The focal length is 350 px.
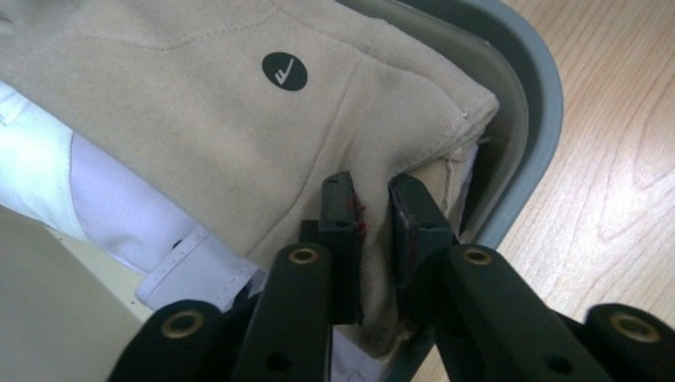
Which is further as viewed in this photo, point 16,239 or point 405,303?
point 16,239

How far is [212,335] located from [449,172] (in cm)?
7.8

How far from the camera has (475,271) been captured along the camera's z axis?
0.066m

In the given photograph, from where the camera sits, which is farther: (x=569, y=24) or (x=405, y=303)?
(x=569, y=24)

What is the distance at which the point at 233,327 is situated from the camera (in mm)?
62

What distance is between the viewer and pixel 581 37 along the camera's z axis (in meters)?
0.173

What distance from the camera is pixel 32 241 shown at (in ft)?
0.664

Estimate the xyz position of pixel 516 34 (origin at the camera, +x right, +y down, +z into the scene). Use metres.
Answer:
(0.047, -0.041, 0.090)

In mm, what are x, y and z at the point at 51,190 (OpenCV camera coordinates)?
(-99, 0, 119)

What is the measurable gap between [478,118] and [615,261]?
0.111 metres

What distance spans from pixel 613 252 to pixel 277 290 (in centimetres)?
16.0

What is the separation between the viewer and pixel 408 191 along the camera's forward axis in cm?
9.1

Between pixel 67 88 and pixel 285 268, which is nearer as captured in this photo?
pixel 285 268

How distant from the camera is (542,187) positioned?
163mm

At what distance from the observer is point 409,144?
0.100 metres

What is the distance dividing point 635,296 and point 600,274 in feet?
0.048

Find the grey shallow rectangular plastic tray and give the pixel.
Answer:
[516,159]

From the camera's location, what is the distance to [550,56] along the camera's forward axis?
8.6cm
